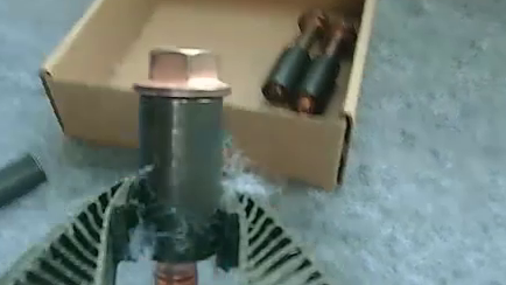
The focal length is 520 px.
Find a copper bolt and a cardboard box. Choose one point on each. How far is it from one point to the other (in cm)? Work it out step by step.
Copper bolt: pixel (185, 70), depth ≈ 10.7 cm
Cardboard box: pixel (107, 110), depth ≈ 26.2 cm
Difference across the image ≈ 4.8 cm
Depth difference = 26.2 − 10.7 = 15.5 cm
Distance = √(difference across the image² + depth difference²) = √(4.8² + 15.5²) = 16.2 cm
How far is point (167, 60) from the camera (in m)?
0.108
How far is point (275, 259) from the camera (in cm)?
9.8
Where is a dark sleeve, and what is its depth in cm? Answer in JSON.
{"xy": [184, 145], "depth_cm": 10.7}
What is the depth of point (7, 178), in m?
0.259
